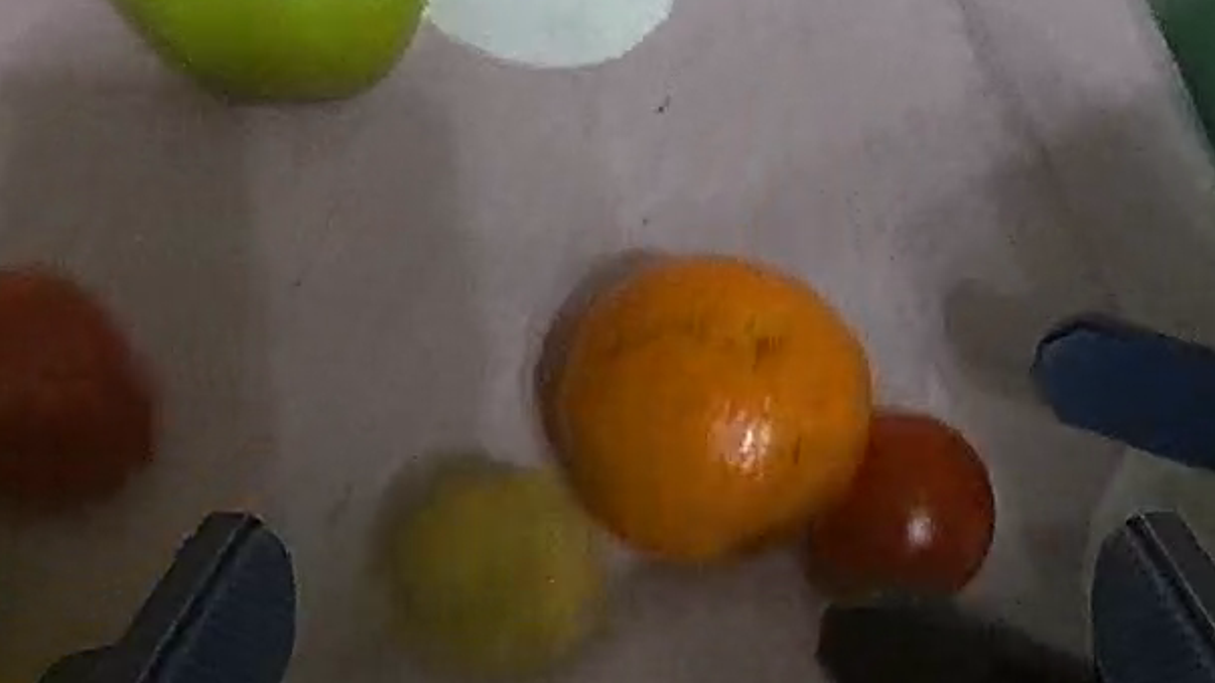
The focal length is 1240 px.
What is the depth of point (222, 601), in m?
0.096
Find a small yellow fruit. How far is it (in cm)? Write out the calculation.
Location: (494, 561)
Opposite edges: (385, 569), (609, 569)
Size in pixels = 609 - 385 = 224 px
Physical size ≈ 2.8 cm
Depth = focal length · physical size / size in pixels = 1240 · 2.8 / 224 = 15.5 cm
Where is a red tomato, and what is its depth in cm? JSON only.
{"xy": [903, 500], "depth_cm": 17.5}
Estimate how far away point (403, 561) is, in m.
0.148
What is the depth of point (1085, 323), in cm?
18.0
